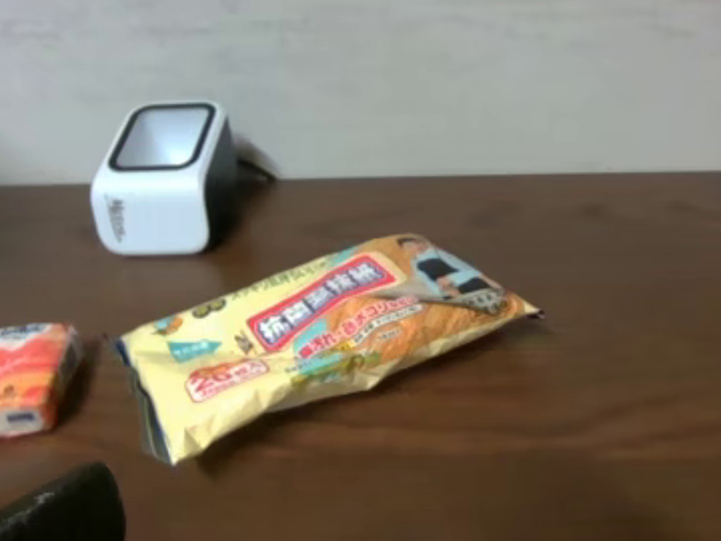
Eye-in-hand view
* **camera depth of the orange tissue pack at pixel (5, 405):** 0.327 m.
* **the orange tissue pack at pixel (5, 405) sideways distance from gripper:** Left by 0.220 m.
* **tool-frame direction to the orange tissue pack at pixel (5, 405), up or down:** Down.
